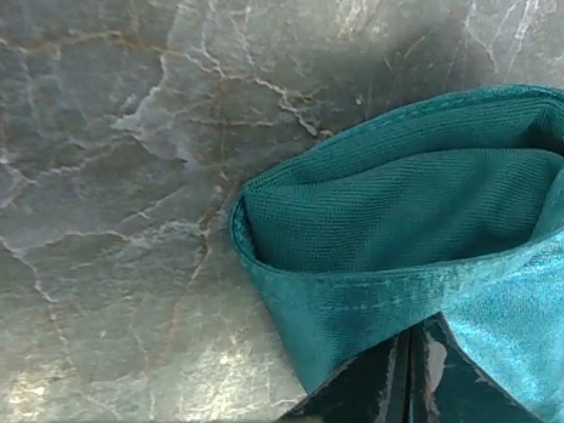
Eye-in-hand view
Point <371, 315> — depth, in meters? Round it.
It's roughly 0.11 m from the lens.

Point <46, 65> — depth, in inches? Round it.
It's 3 in away.

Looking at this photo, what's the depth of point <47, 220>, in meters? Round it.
It's about 0.10 m away.

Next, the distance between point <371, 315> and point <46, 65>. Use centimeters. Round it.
It's about 6 cm.

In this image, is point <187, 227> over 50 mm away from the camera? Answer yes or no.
yes

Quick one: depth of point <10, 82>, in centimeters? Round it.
Its depth is about 9 cm.

